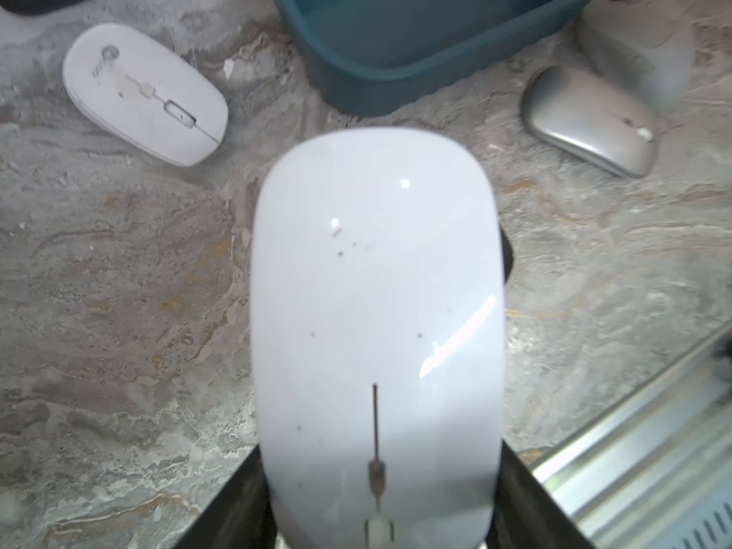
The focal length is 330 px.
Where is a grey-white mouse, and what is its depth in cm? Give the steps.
Position in the image: (585, 116)
Edges: (526, 88), (657, 149)
Size in the image = √((657 − 526)² + (149 − 88)²) = 145 px
Actual size ≈ 11.1 cm
Distance = focal length × actual size ÷ size in the image = 330 × 11.1 ÷ 145 = 25.3 cm
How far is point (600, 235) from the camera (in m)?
0.254
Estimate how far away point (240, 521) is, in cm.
6.2
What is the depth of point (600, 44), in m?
0.248
